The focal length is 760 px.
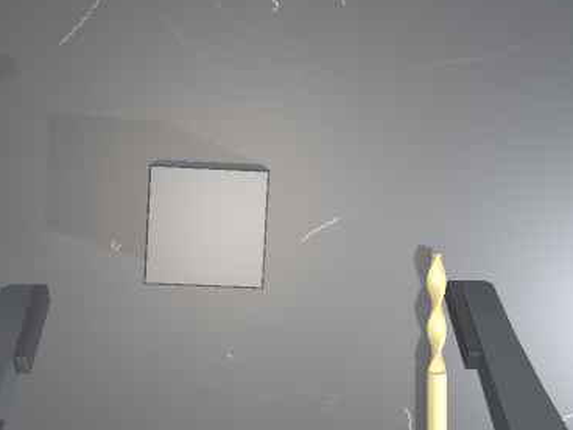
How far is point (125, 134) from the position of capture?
0.25 meters

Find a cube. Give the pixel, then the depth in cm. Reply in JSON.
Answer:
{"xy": [206, 225], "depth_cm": 22.5}

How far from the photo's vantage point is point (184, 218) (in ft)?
0.73

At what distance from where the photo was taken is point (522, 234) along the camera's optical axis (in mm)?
271

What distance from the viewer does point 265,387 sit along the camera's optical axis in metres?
0.27

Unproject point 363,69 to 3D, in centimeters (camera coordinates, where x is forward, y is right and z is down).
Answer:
(25.9, 2.6, -5.0)

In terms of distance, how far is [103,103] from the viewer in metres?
0.25

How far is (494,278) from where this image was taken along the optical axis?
27.2cm

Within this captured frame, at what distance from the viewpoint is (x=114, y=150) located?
0.835ft

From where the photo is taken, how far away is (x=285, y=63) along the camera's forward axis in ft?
0.84

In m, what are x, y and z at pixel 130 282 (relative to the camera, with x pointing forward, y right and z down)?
(0.260, -0.053, 0.023)
